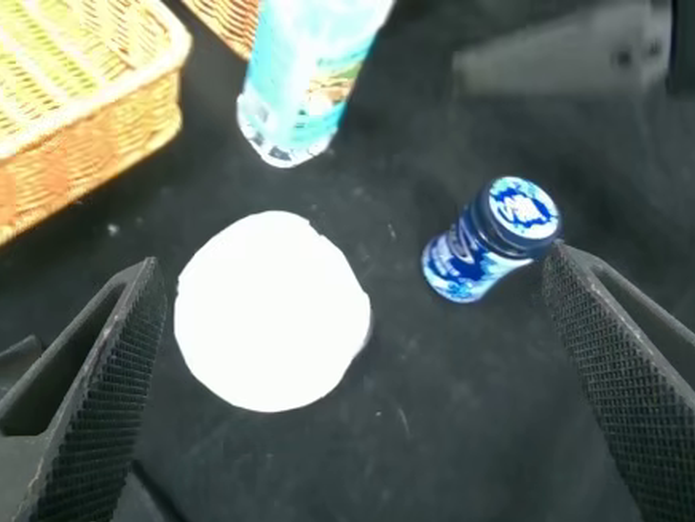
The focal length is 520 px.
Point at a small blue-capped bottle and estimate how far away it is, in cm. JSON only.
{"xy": [504, 232], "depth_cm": 27.2}
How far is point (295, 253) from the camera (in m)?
0.286
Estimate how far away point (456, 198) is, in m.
0.375
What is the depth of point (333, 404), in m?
0.286
